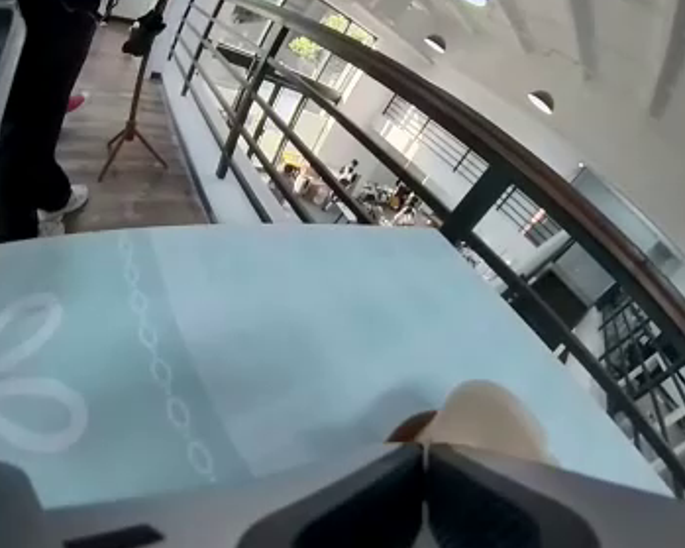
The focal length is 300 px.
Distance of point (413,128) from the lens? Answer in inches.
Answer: 265 inches.
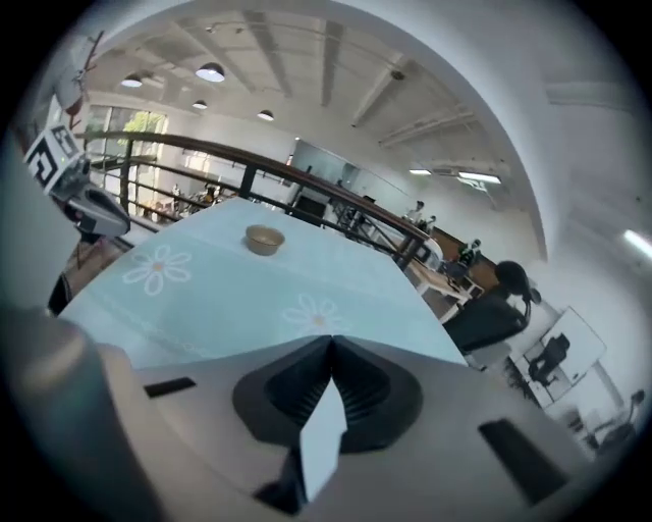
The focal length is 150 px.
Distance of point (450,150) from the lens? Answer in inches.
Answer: 119 inches.
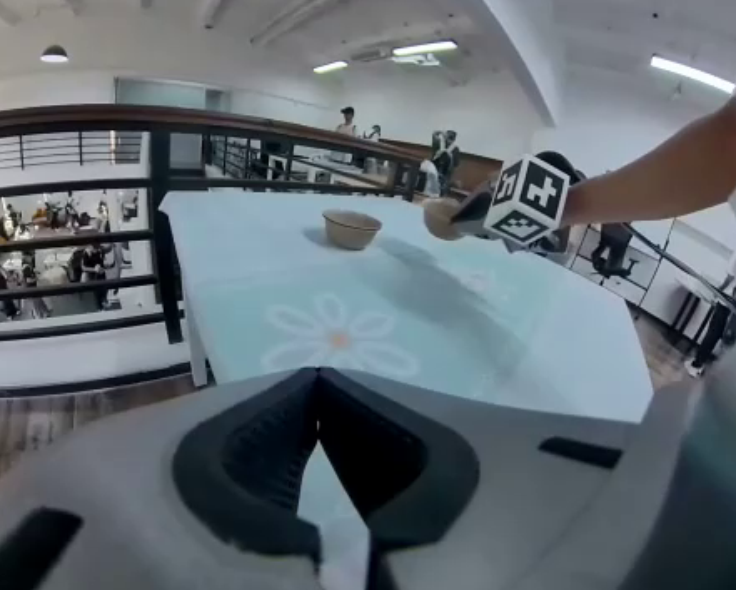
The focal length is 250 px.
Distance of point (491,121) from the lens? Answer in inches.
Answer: 147 inches.
